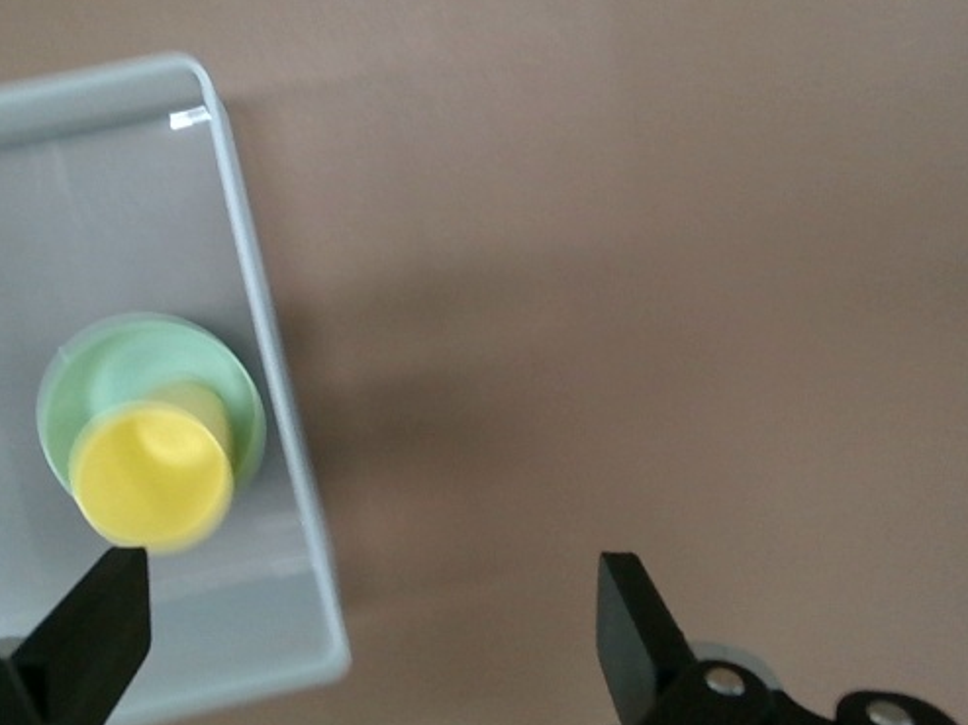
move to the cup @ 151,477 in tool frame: Left: 0.136 metres, down: 0.065 metres, forward: 0.234 metres
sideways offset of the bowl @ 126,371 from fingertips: Left: 0.170 metres
